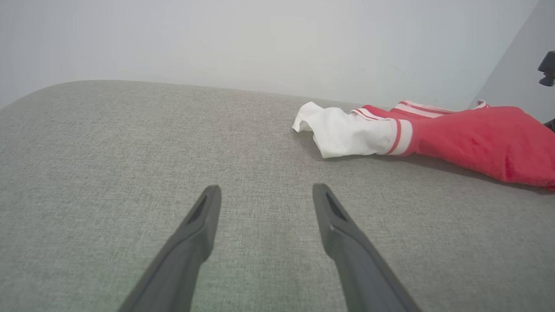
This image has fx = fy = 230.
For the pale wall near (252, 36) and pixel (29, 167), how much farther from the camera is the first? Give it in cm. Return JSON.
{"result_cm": 30.6}

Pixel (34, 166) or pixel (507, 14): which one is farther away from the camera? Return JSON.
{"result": "pixel (507, 14)"}

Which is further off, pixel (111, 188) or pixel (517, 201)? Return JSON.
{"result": "pixel (517, 201)"}

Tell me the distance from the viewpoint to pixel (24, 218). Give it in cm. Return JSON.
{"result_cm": 15.0}

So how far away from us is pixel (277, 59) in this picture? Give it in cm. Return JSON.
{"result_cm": 52.7}

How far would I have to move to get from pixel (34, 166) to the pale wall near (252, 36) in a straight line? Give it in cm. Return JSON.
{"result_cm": 43.4}

